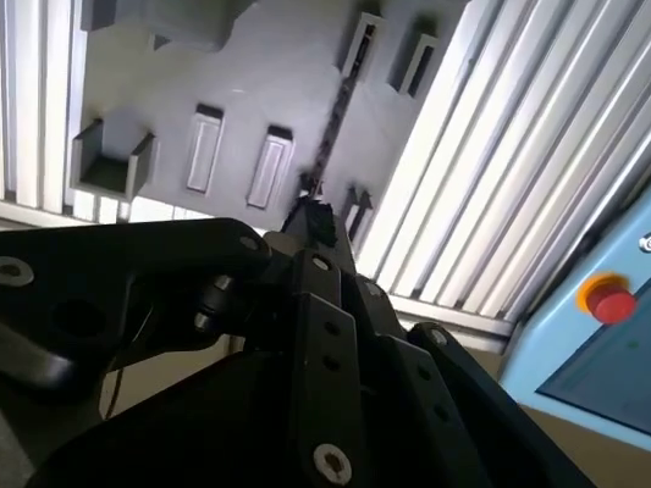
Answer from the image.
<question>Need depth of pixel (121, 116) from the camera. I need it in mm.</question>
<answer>304 mm.</answer>
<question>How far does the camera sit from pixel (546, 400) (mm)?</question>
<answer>426 mm.</answer>
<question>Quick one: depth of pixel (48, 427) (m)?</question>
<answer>0.061 m.</answer>
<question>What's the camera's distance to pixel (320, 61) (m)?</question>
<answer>0.296 m.</answer>
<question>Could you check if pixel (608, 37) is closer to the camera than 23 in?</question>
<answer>Yes.</answer>
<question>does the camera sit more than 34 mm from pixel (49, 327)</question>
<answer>Yes.</answer>
